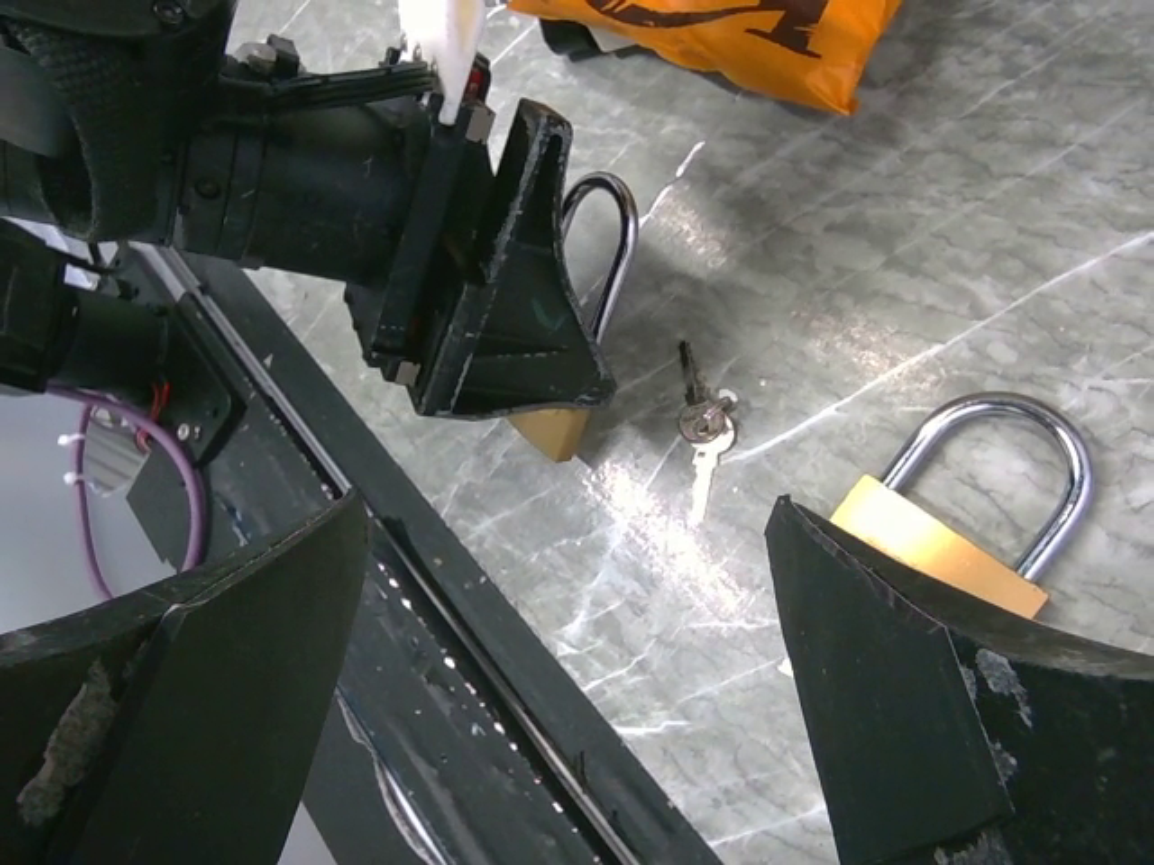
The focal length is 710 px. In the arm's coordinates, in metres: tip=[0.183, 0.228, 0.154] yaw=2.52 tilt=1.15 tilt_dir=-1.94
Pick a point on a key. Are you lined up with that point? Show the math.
Key: pixel (707, 455)
Where the gripper would land, going straight down: (764, 544)
Offset right in the picture ≈ -0.021 m
Offset up in the picture ≈ 0.036 m
Picture right, in the arm's axes = (cos(yaw), sin(yaw)) = (cos(2.52), sin(2.52)) = (-0.813, 0.582)
Picture up, in the arm's axes = (-sin(yaw), cos(yaw)) = (-0.582, -0.813)
Move = offset right × picture right + offset up × picture up = -0.021 × (-0.813, 0.582) + 0.036 × (-0.582, -0.813) = (-0.004, -0.041) m
Goal = tip + move = (0.183, 0.228) + (-0.004, -0.041) = (0.179, 0.187) m
Length of the move = √((-0.004)² + (-0.041)²) = 0.041 m
Lined up (within 0.02 m)? 0.041 ≥ 0.02, so no
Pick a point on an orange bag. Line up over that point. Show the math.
Orange bag: pixel (787, 49)
Where the gripper would land, going straight down: (764, 544)
Offset right in the picture ≈ 0.032 m
Offset up in the picture ≈ 0.170 m
Picture right, in the arm's axes = (cos(yaw), sin(yaw)) = (cos(2.52), sin(2.52)) = (-0.813, 0.582)
Picture up, in the arm's axes = (-sin(yaw), cos(yaw)) = (-0.582, -0.813)
Move = offset right × picture right + offset up × picture up = 0.032 × (-0.813, 0.582) + 0.170 × (-0.582, -0.813) = (-0.125, -0.120) m
Goal = tip + move = (0.183, 0.228) + (-0.125, -0.120) = (0.058, 0.108) m
Length of the move = √((-0.125)² + (-0.120)²) = 0.173 m
Already lined up (within 0.02 m)? 0.173 ≥ 0.02, so no
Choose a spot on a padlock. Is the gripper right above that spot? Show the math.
Padlock: pixel (875, 514)
Where the gripper would land, going straight down: (764, 544)
Offset right in the picture ≈ 0.044 m
Offset up in the picture ≈ 0.008 m
Picture right, in the arm's axes = (cos(yaw), sin(yaw)) = (cos(2.52), sin(2.52)) = (-0.813, 0.582)
Picture up, in the arm's axes = (-sin(yaw), cos(yaw)) = (-0.582, -0.813)
Move = offset right × picture right + offset up × picture up = 0.044 × (-0.813, 0.582) + 0.008 × (-0.582, -0.813) = (-0.040, 0.019) m
Goal = tip + move = (0.183, 0.228) + (-0.040, 0.019) = (0.143, 0.247) m
Length of the move = √((-0.040)² + 0.019²) = 0.044 m
Lined up (within 0.02 m)? 0.044 ≥ 0.02, so no
